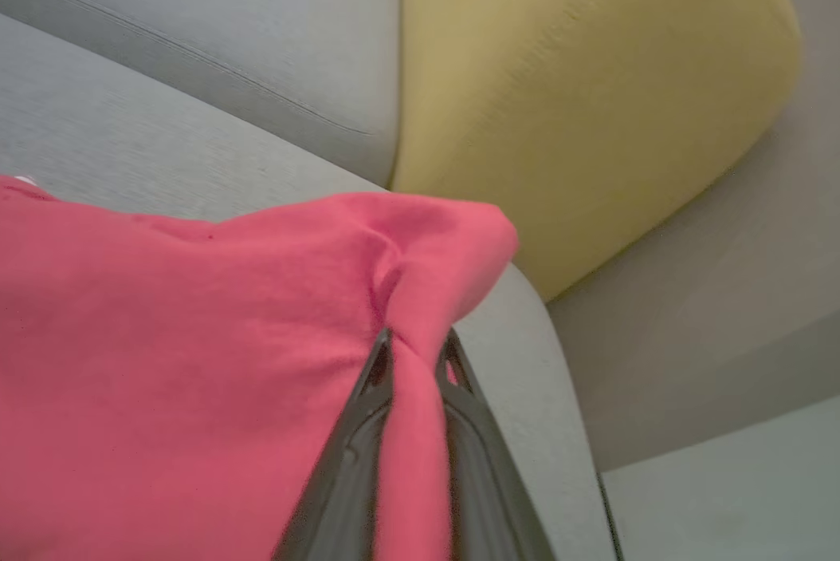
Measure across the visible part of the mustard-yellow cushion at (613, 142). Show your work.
Actual span ≈ 39.9 cm
Edges: (400, 142), (751, 142)
Apparent span = 751 − 400 = 351 px
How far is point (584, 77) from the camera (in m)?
0.35
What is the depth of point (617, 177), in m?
0.43
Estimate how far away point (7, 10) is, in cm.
32.3
